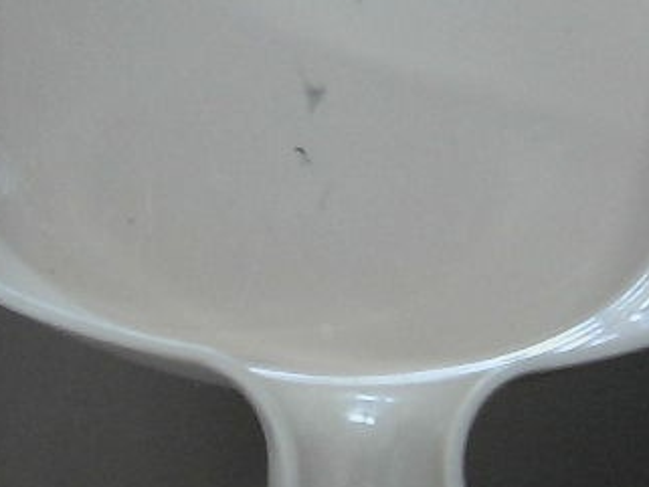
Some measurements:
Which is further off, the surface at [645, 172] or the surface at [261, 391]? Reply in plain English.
Of the surface at [645, 172] and the surface at [261, 391], the more distant from the viewpoint is the surface at [645, 172].
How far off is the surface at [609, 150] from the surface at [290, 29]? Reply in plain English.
A straight line from the surface at [290, 29] to the surface at [609, 150] would be 8.6 cm long.
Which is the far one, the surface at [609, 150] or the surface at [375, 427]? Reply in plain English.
Depth comparison of the surface at [609, 150] and the surface at [375, 427]: the farther is the surface at [609, 150].
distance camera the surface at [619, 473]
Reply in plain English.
Along the camera's viewing axis, the surface at [619, 473] is 38.5 cm out.
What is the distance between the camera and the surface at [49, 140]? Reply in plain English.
The distance from the camera to the surface at [49, 140] comes out to 22.6 cm.
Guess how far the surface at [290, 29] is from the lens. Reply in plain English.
From the viewpoint of this photo, the surface at [290, 29] is 23.8 cm away.
